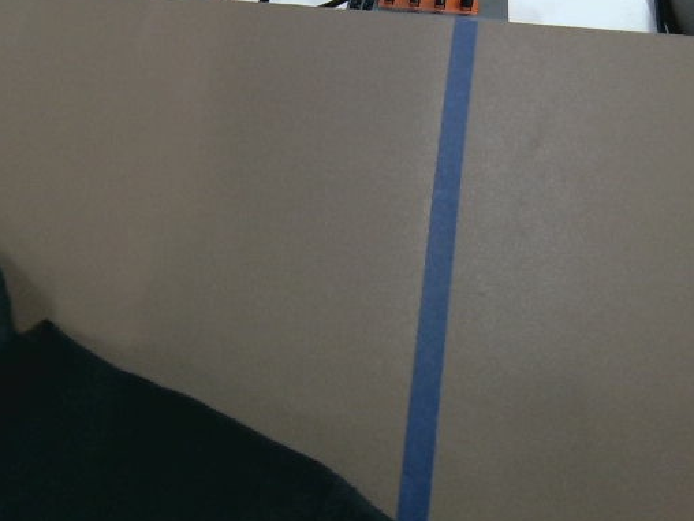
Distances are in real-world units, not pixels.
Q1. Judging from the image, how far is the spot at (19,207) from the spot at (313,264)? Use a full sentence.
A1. The direct distance between the spot at (19,207) and the spot at (313,264) works out to 12.0 cm.

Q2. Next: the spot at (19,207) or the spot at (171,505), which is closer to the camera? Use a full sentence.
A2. Of the spot at (19,207) and the spot at (171,505), the one in front from the camera's view is the spot at (171,505).

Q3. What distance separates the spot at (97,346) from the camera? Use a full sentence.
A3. From the lens, the spot at (97,346) is about 22.8 cm away.

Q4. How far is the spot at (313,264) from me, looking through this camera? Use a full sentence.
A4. The distance between the lens and the spot at (313,264) is 23.5 cm.

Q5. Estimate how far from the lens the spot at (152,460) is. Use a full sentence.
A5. The z-distance from the camera to the spot at (152,460) is 21.0 cm.

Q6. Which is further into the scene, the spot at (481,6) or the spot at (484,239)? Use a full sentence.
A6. Seen from the camera, of the spot at (481,6) and the spot at (484,239) the further one is the spot at (481,6).

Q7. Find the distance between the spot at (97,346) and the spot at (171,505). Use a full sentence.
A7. The distance separating the spot at (97,346) and the spot at (171,505) is roughly 6.3 cm.

